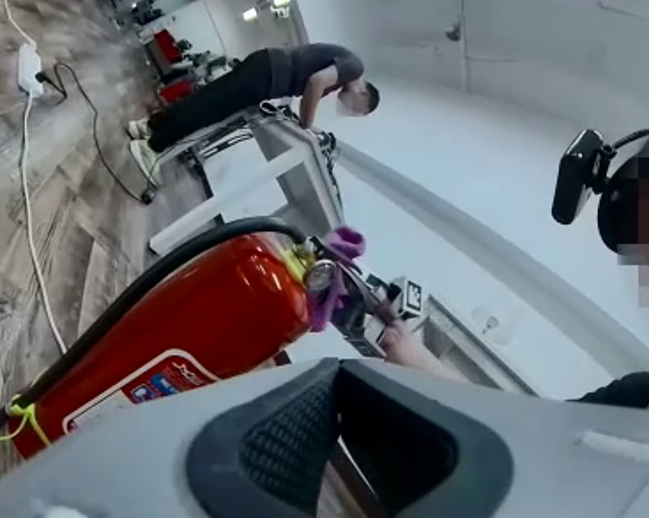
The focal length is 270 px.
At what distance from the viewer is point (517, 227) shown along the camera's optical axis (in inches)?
53.02

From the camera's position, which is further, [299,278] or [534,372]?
[534,372]

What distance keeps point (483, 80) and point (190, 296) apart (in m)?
3.189

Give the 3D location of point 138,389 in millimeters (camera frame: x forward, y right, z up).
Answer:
(200, -161, -117)

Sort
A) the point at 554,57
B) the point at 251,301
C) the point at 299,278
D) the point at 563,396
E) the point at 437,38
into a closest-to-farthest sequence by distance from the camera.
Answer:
the point at 251,301 < the point at 299,278 < the point at 563,396 < the point at 554,57 < the point at 437,38

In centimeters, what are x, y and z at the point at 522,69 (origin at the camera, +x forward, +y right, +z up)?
(173.0, 179.8, 168.6)

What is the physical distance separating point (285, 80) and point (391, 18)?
2.819 meters

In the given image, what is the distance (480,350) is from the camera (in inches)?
27.91

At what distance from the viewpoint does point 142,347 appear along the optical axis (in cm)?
20.1

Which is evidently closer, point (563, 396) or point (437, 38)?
point (563, 396)

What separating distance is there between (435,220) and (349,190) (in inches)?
30.86

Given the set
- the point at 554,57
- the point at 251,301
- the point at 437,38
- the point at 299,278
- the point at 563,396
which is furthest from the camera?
the point at 437,38

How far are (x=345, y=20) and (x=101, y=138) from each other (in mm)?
3537

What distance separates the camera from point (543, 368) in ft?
3.313

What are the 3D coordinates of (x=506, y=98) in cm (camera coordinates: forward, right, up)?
(205.1, 180.2, 156.4)

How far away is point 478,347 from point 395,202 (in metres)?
1.411

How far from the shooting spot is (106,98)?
1.116m

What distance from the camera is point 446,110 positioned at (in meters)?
2.273

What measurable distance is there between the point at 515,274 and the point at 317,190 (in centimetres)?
119.2

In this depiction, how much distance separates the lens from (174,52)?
5107mm

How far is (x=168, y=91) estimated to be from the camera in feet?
9.654

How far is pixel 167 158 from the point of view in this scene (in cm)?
144.1

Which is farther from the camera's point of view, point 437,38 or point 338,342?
point 437,38
